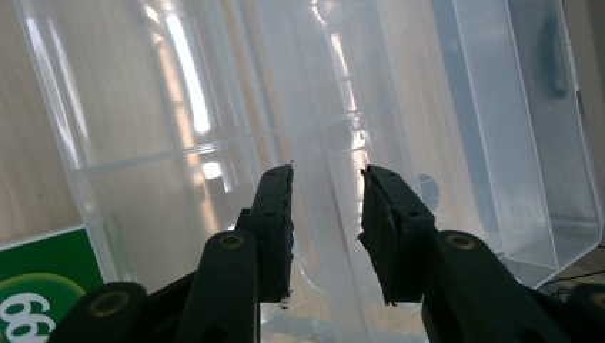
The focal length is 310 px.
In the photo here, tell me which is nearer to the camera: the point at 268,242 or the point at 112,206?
the point at 268,242

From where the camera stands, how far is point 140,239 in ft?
0.800

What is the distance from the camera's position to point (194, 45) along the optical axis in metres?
0.270

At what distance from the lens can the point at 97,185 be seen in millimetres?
236

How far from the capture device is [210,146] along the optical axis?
27.0 centimetres

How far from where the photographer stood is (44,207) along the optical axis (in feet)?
0.734

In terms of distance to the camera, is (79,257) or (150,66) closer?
(79,257)

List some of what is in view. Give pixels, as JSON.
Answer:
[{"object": "clear ridge", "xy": [324, 129]}]

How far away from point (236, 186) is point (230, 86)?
9.1 centimetres

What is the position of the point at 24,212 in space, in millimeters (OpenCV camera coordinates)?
(-197, 29, 219)

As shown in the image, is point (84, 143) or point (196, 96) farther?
point (196, 96)

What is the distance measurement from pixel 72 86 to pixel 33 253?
135 millimetres

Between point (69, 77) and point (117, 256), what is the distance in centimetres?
14.0

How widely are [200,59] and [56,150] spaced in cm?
13.2

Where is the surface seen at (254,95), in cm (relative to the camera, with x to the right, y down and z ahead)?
(-4.4, -7.1, 29.0)

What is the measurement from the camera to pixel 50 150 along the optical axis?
0.743ft

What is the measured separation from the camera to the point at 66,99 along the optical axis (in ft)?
0.757

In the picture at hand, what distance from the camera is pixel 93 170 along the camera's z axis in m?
0.235
